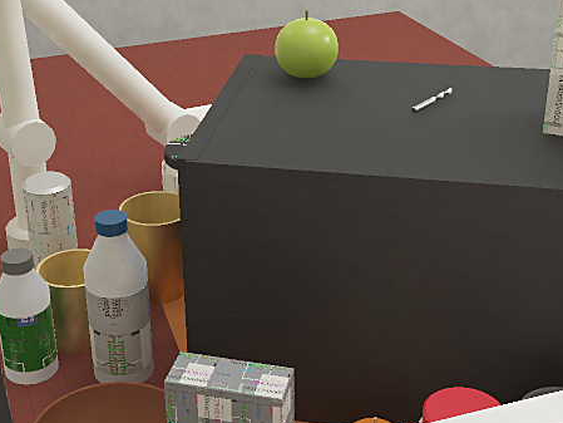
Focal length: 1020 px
Guess how far the cup seen at <158, 241> is from the lens. Use cm. Answer: 107.5
Guess how far the bottle seen at <25, 320> is from the lens. Use cm. Answer: 95.9
Guess how far the spot at pixel <493, 296> is from the lens. Use cm. Answer: 85.0
Guess how far the spot at pixel <211, 83> is from the lens. Use cm. Answer: 173.4
Guess how far the spot at pixel <416, 112> is from the lens. Use cm. Answer: 93.6
